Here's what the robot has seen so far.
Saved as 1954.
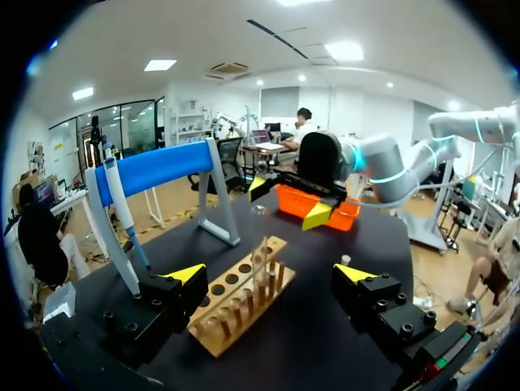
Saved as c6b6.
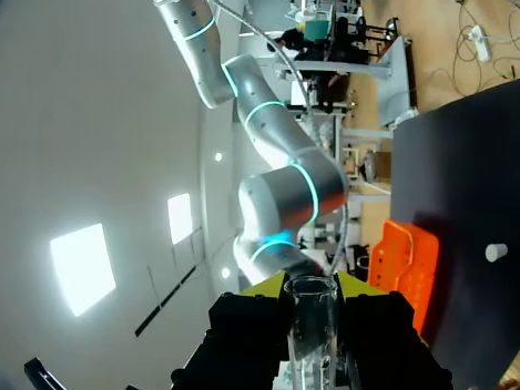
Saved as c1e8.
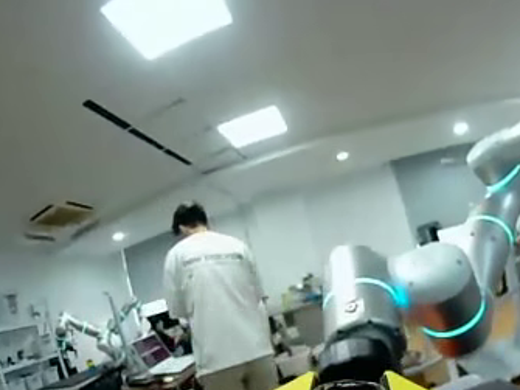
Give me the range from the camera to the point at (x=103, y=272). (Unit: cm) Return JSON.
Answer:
{"estimate_cm": 547.4}
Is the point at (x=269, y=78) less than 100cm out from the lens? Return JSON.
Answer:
{"estimate": false}
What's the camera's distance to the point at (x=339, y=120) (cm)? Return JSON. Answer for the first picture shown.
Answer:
{"estimate_cm": 431.1}
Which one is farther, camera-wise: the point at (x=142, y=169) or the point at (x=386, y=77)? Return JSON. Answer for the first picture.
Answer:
{"estimate": "point at (x=386, y=77)"}
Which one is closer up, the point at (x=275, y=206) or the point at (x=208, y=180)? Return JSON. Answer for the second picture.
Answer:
{"estimate": "point at (x=275, y=206)"}
